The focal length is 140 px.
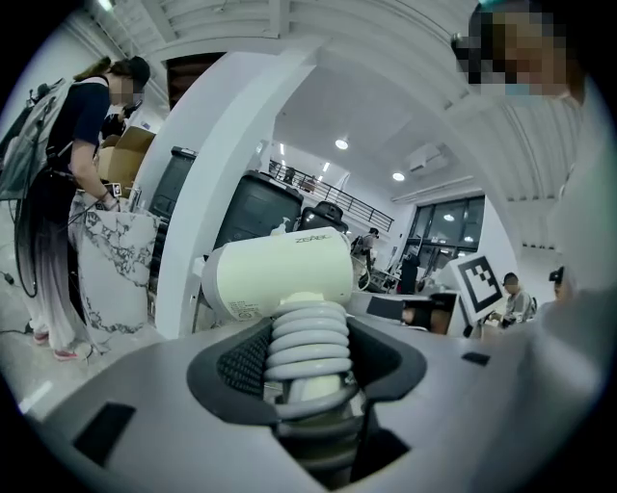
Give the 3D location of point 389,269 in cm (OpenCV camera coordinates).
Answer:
(362.5, 104.1, 603.0)

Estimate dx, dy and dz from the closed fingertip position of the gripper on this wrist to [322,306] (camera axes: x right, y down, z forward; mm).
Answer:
(1, -11, -13)

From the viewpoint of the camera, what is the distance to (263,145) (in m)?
1.984

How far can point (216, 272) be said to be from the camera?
10.8cm

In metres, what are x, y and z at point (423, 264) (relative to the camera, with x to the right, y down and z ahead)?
(4.609, 0.737, 4.975)

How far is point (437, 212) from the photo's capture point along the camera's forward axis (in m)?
4.987

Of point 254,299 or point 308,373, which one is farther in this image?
point 254,299

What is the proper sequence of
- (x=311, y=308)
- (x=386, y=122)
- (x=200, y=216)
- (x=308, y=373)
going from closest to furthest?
1. (x=308, y=373)
2. (x=311, y=308)
3. (x=200, y=216)
4. (x=386, y=122)

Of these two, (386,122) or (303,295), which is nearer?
(303,295)

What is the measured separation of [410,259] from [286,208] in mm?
1766

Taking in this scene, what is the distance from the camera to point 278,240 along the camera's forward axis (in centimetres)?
11.7

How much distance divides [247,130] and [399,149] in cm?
611.8

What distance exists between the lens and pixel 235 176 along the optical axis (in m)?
0.834

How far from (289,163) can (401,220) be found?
6029 millimetres

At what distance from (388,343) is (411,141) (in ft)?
20.979

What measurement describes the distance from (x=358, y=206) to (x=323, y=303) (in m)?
7.040

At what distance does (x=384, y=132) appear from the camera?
4030 millimetres

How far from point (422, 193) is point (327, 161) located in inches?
174.86

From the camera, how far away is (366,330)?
8.1cm

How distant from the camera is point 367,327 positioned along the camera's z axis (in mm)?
85

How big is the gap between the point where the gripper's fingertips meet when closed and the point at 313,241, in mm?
58

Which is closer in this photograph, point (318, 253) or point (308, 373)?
point (308, 373)

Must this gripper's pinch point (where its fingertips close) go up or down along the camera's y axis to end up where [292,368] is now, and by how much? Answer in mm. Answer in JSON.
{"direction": "down", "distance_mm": 21}

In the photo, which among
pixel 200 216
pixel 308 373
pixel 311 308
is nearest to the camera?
pixel 308 373

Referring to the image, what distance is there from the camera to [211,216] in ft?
2.477

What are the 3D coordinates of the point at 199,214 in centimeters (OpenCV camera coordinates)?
(-60.2, -17.5, 67.4)

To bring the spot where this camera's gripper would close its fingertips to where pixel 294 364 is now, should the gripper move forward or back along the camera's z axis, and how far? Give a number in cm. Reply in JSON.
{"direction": "back", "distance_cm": 3.5}
